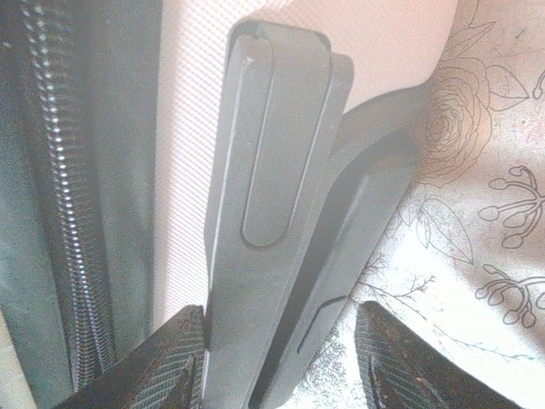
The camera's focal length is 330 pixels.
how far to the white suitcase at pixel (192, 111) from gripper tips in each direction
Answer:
That's 2.0cm left, 5.8cm up and 0.5cm forward.
